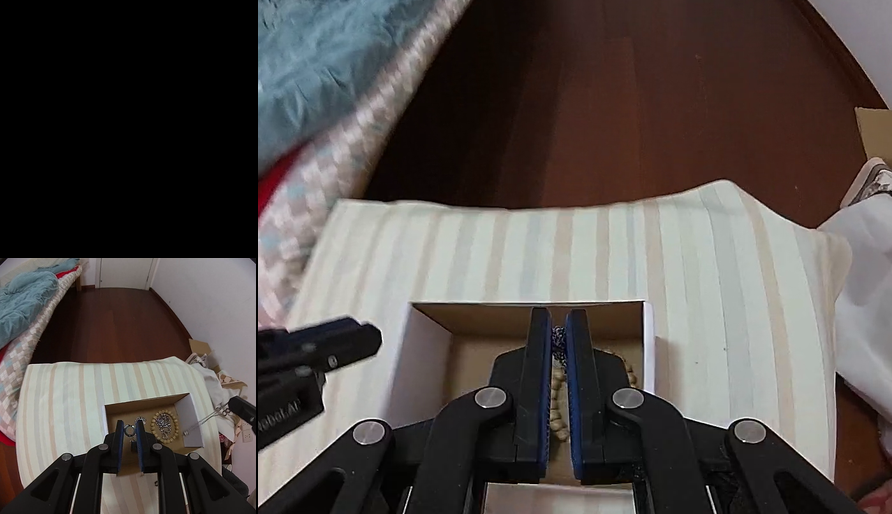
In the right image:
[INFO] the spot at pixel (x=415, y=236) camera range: 40.7 cm
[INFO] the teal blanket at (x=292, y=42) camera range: 75.0 cm
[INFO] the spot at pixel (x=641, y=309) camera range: 25.4 cm
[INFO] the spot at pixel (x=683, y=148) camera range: 96.3 cm
